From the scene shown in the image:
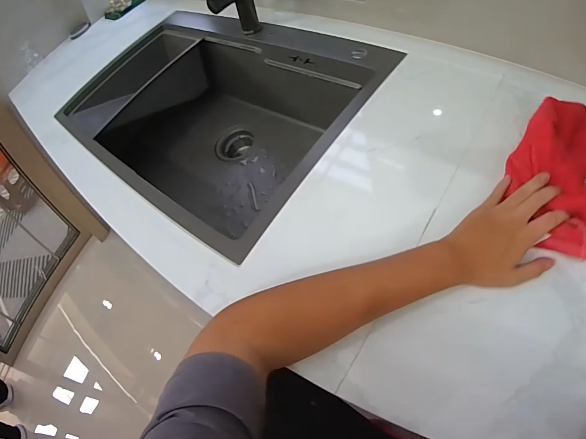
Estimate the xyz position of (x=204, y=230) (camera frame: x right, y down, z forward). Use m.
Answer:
(-0.122, 0.017, 0.518)

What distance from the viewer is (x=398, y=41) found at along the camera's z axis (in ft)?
2.121

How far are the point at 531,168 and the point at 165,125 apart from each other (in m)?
0.946

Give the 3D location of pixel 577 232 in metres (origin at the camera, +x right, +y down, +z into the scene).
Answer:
(0.300, 0.024, 0.329)

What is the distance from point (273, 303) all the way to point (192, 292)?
0.166 meters

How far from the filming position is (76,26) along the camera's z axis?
1.180 m

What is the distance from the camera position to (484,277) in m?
0.356

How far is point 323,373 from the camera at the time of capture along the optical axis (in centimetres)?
37.7

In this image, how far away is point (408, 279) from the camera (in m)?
0.359

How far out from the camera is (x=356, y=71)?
2.141 feet

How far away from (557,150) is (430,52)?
326mm

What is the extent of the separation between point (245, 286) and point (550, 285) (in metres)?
0.352

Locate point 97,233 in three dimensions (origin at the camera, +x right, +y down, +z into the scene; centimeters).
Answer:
(-98.6, 10.1, 172.8)

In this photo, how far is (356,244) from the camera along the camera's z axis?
446mm

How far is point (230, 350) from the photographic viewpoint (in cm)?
32.1

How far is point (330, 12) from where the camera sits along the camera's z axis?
0.741 meters

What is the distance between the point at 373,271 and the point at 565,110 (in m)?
0.342
